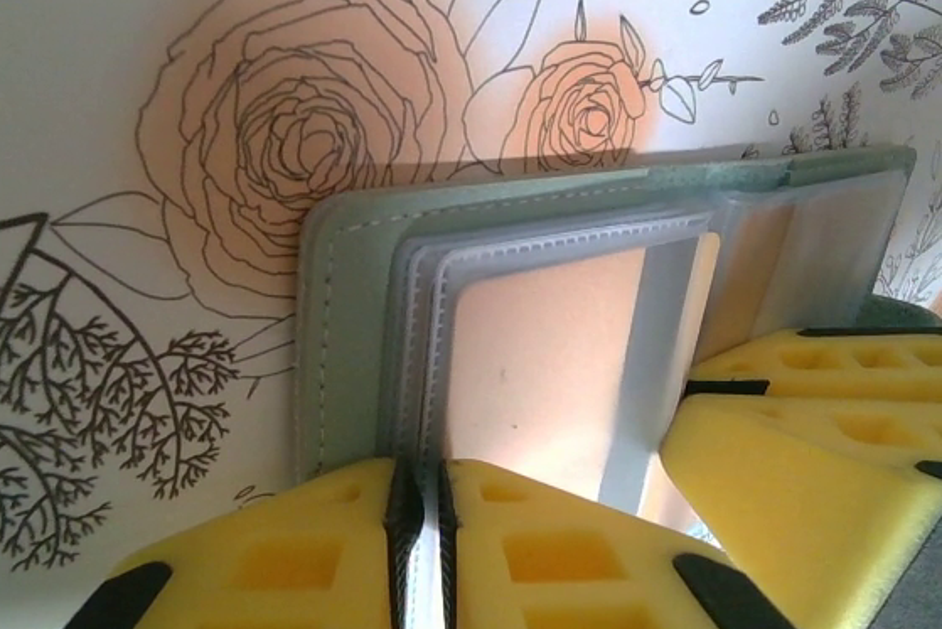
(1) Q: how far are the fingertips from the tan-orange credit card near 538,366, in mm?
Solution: 24
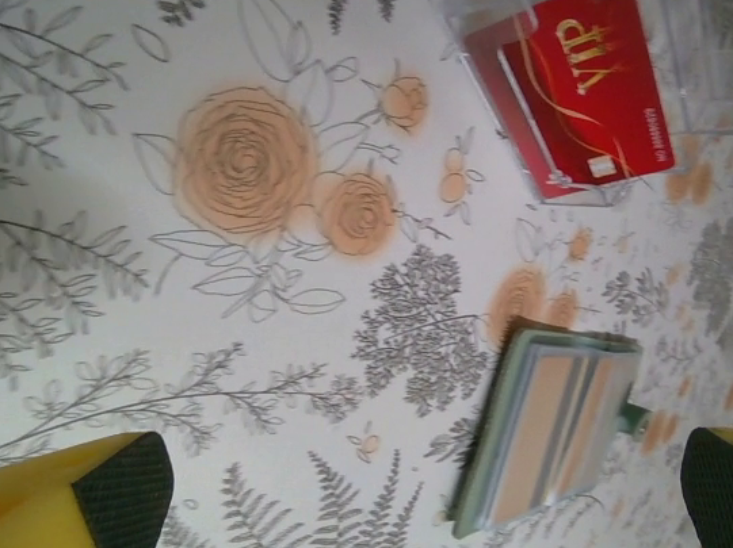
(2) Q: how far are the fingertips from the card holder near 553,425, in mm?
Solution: 201
